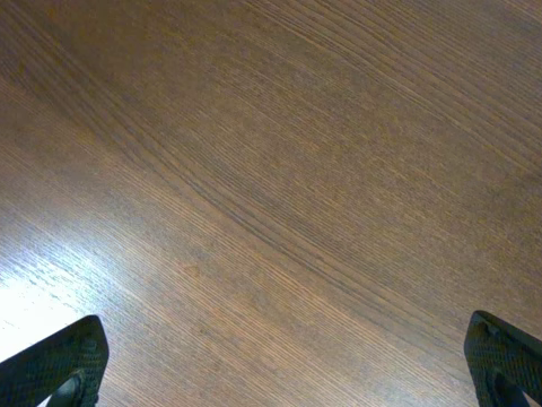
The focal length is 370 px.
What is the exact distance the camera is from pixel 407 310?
29.5 cm

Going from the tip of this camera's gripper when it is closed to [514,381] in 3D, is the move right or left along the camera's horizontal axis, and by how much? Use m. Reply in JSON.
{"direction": "right", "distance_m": 0.047}

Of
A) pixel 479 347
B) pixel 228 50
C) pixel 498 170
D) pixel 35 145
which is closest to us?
pixel 479 347

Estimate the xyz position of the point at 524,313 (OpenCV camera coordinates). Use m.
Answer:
(0.203, 0.088, 0.281)

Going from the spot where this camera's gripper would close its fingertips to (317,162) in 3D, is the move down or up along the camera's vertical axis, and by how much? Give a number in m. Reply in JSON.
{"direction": "up", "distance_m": 0.069}

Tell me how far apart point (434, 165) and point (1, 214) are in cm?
39.5

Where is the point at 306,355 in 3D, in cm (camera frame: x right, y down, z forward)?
(3.0, 12.9, 30.9)

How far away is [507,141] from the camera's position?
28.4 centimetres

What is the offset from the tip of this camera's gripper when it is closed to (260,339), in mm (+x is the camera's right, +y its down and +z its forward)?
(-13, 83, 220)

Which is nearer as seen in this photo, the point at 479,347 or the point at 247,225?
the point at 479,347

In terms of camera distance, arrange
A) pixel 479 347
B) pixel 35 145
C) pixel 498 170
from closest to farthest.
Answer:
pixel 479 347
pixel 498 170
pixel 35 145

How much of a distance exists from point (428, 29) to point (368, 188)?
140mm

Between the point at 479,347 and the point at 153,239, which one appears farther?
the point at 153,239

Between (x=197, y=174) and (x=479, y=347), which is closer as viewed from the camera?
(x=479, y=347)

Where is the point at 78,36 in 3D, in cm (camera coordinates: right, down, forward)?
(-17.8, -15.4, 34.6)

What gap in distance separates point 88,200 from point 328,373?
10.30 inches

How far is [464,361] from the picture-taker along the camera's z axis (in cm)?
28.8

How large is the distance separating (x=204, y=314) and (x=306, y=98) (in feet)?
0.677

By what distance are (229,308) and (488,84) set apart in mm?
285

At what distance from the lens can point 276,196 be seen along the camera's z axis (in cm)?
31.4

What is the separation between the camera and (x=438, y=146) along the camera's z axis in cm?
29.3

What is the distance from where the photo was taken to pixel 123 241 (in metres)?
0.336

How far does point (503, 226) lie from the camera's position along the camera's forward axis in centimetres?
28.4

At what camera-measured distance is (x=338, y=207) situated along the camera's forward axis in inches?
12.02

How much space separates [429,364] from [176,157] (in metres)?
0.276

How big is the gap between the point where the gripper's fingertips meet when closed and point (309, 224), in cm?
21.6

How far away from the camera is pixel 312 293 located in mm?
308
